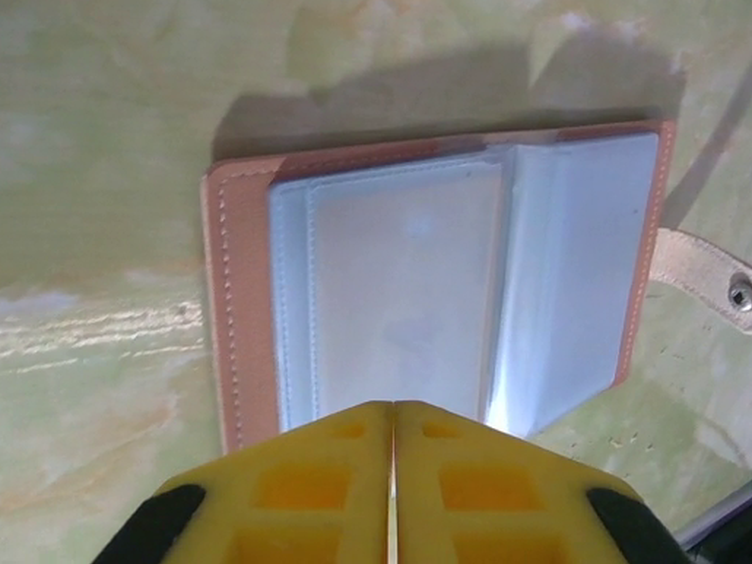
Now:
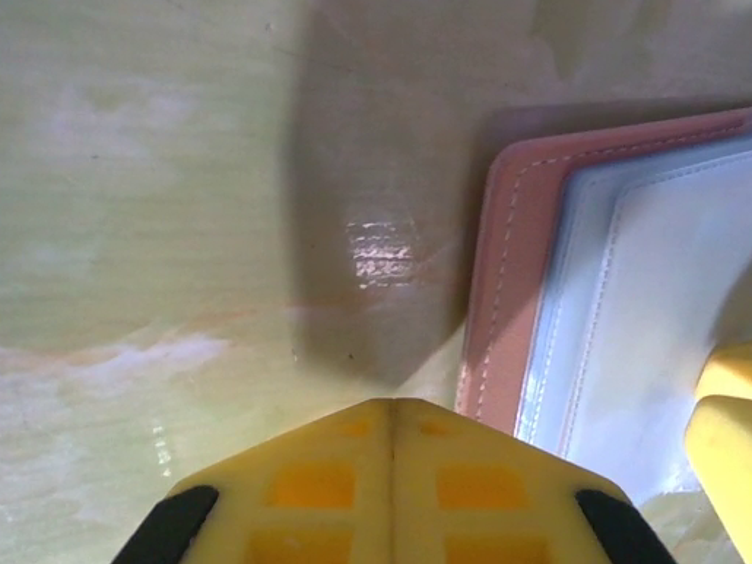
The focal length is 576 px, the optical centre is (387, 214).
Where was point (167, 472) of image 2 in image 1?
[38, 400]
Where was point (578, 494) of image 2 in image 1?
on the gripper
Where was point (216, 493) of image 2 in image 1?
on the gripper
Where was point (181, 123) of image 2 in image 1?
[31, 141]
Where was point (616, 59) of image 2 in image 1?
[362, 90]
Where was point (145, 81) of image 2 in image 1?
[3, 114]
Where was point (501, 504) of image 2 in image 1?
on the gripper
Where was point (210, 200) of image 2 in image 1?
[56, 193]
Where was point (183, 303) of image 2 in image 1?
[41, 266]
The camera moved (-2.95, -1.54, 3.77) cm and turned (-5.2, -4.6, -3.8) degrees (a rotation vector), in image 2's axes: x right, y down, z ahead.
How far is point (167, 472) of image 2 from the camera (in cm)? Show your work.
Same point in image 1: (38, 400)
Lens distortion: small
Corrected for the turn = (38, 400) rotated by (5.2, 4.6, 3.8) degrees = (96, 317)
Parallax in y = 317 - 472 = -155 px
Pixels from centre = 317 - 214 = 103 px
Depth = (focal length * move down - pixels from centre * move ahead) / parallax = (576 * (-1.54) - 103 * 3.77) / (-155) = (-887.04 - 388.31) / (-155) = -1275.35 / (-155) = 8.2 cm
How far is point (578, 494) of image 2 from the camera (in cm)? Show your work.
Same point in image 1: it moves with the camera, so can't triangulate
Depth by eye ~ 6.3 cm
